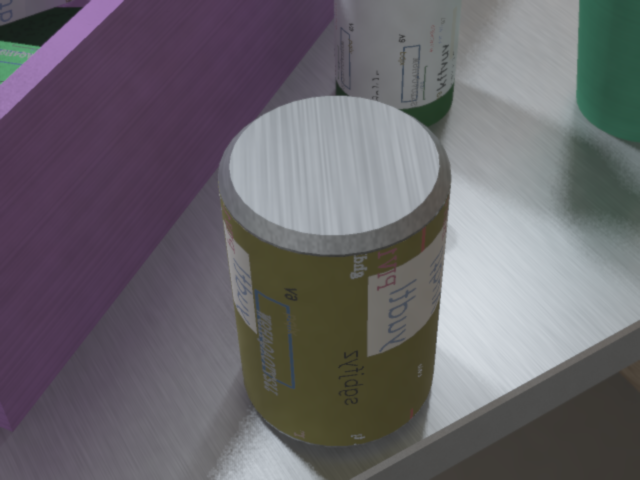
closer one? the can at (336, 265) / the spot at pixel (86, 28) Pretty sure it's the can at (336, 265).
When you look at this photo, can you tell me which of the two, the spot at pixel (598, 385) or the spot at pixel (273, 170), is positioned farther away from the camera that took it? The more distant is the spot at pixel (598, 385).
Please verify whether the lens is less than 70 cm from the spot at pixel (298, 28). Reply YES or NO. YES
